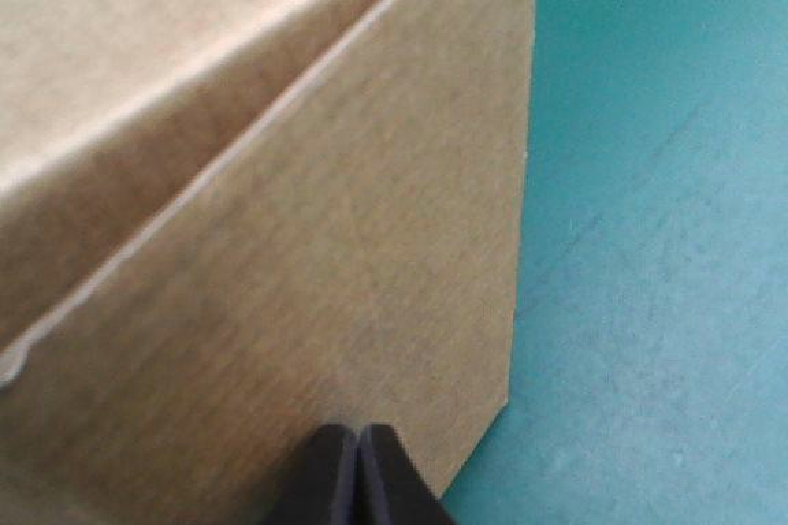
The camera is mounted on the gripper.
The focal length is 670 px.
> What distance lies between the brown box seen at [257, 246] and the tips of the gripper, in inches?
2.2 inches
